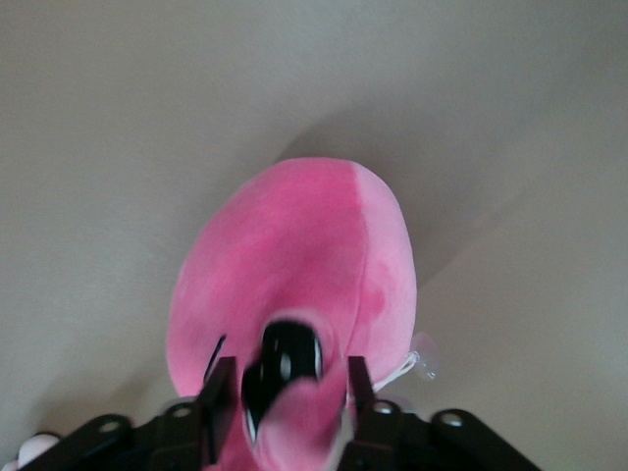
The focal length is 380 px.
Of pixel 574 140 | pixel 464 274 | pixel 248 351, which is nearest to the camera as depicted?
pixel 248 351

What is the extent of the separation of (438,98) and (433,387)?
258mm

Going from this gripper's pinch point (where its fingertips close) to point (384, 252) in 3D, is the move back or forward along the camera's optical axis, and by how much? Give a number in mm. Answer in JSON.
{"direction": "forward", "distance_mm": 46}

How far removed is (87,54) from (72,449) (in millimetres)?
263

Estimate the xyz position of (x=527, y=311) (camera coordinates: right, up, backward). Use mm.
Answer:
(182, -64, -324)

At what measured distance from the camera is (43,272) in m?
0.33

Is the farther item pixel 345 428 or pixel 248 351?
pixel 248 351

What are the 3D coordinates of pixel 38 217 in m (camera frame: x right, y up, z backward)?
(-0.227, 0.016, -0.308)

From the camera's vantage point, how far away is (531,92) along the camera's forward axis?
0.26m

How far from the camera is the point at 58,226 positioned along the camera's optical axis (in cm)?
31.0

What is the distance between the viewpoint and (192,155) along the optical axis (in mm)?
285

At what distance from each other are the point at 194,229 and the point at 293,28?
0.17 metres

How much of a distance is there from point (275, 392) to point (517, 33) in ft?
0.87

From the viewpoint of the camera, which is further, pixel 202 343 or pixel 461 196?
pixel 461 196

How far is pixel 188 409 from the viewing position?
0.12 metres

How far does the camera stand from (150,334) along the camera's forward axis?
0.35 meters

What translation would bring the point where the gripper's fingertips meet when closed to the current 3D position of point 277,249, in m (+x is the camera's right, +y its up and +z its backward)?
(-0.010, 0.053, -0.042)

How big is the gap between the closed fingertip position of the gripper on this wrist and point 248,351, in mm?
28

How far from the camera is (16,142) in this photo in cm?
28.5

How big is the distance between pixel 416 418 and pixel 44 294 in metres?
0.35

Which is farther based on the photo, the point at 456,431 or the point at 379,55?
the point at 379,55

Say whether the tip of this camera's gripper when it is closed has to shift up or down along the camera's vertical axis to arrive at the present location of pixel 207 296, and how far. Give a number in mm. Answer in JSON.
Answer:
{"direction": "up", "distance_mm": 27}

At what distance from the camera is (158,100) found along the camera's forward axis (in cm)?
27.1

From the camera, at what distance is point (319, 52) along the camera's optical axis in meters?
0.26

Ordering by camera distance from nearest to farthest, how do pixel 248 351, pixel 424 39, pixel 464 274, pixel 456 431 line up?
pixel 456 431 < pixel 248 351 < pixel 424 39 < pixel 464 274

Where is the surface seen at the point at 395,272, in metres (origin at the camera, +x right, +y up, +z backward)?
(0.045, -0.020, -0.214)

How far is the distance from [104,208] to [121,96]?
0.294 feet
